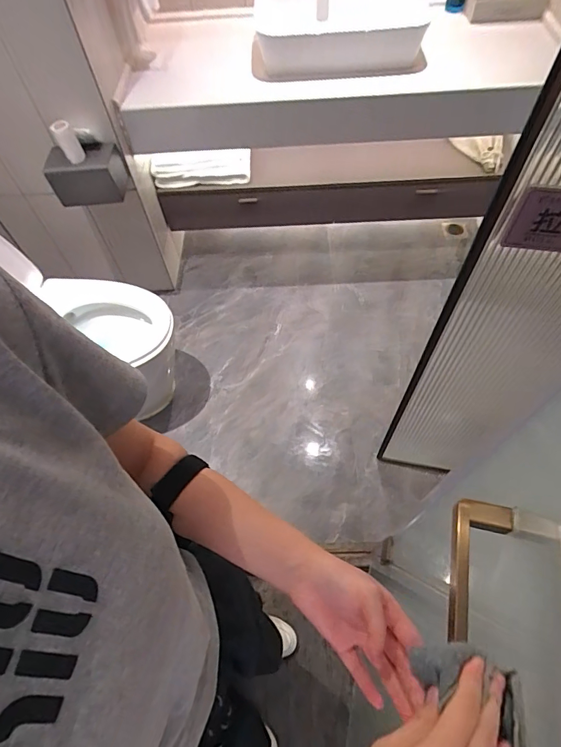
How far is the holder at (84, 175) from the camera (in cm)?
133.8
